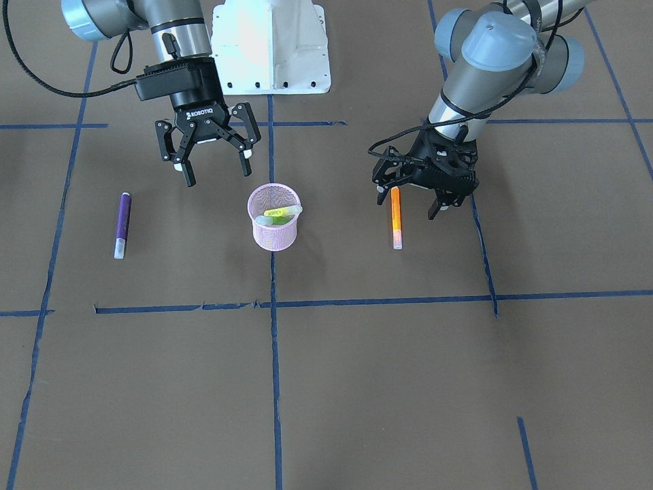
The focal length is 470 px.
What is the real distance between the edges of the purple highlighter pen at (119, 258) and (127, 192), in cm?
13.2
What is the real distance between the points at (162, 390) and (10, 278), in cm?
34.9
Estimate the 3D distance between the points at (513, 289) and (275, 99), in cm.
62.0
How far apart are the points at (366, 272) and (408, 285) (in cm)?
8.0
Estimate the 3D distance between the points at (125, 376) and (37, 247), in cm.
29.8
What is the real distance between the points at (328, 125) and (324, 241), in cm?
27.5
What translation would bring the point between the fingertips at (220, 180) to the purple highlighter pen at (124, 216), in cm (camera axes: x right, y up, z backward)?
-20.9, -4.5, -16.1
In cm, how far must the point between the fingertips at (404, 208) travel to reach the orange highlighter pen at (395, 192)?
13.9
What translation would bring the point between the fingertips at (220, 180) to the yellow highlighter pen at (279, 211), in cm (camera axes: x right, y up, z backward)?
8.5, -4.0, -11.7
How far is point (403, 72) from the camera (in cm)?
107.0
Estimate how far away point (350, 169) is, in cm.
96.1
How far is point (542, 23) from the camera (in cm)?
72.8
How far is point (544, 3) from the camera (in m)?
0.711
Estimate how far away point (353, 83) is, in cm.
105.4
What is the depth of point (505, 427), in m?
0.759
